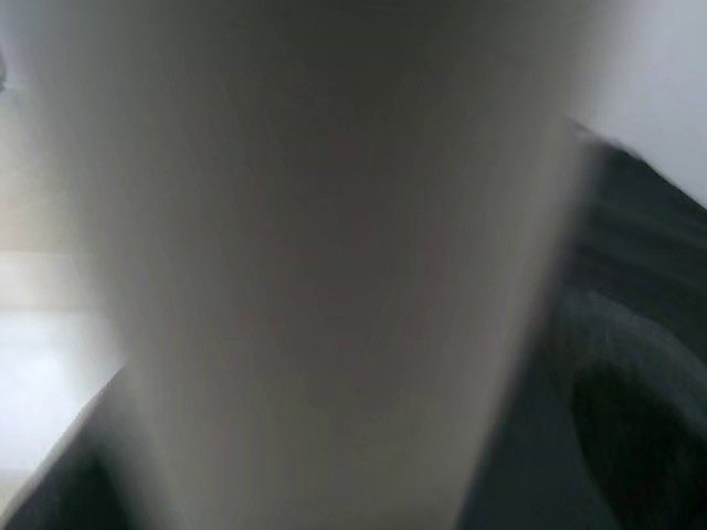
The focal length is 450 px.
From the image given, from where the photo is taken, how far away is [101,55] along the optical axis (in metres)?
0.11

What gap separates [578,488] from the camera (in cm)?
8.2

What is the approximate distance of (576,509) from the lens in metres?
0.08

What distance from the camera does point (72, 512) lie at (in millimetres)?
64
